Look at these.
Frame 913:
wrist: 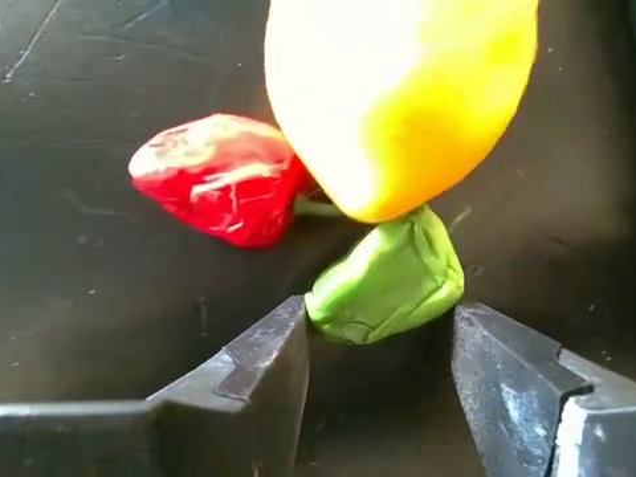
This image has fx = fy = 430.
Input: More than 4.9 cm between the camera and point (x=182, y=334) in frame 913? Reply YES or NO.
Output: YES
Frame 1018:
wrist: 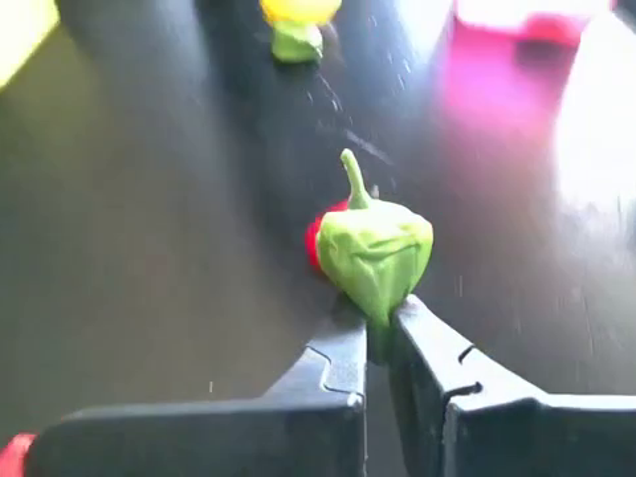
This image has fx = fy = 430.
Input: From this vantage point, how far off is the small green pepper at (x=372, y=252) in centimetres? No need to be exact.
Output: 10 cm
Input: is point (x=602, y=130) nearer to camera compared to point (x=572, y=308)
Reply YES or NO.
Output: NO
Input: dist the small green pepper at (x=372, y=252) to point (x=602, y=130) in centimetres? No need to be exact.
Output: 28 cm
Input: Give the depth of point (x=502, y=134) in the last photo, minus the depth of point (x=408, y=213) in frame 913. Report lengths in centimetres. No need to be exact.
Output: 19 cm
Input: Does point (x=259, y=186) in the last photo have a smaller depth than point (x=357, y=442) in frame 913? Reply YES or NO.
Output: NO
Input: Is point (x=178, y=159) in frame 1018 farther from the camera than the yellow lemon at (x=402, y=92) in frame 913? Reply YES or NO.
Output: YES
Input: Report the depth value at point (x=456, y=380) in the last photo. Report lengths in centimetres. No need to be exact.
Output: 6 cm
